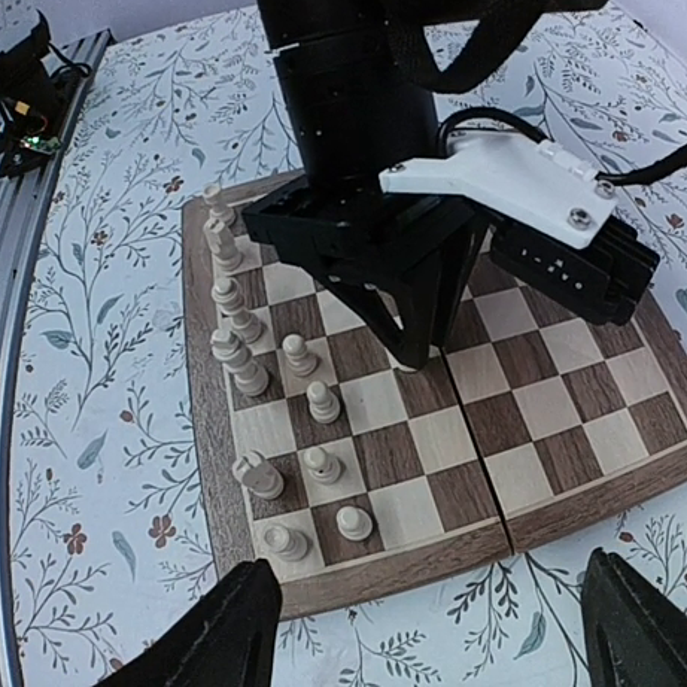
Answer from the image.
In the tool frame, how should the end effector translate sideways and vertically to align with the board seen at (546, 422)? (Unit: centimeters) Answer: 6.5 centimeters right / 6.9 centimeters down
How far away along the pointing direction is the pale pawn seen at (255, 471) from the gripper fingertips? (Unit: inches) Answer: 4.4 inches
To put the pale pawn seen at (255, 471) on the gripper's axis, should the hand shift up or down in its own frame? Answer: Down
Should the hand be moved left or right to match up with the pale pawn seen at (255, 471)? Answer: Left
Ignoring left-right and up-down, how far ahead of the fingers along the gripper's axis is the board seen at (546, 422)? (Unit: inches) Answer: 5.9 inches
